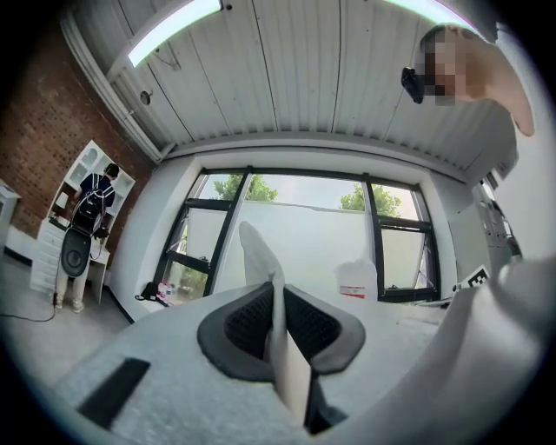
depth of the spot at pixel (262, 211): 165 cm
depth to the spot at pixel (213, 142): 178 cm
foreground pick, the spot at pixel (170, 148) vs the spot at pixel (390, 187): the spot at pixel (390, 187)
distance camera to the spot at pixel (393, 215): 142 cm
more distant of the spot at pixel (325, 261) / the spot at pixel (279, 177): the spot at pixel (279, 177)
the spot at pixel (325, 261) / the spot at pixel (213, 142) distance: 229 cm
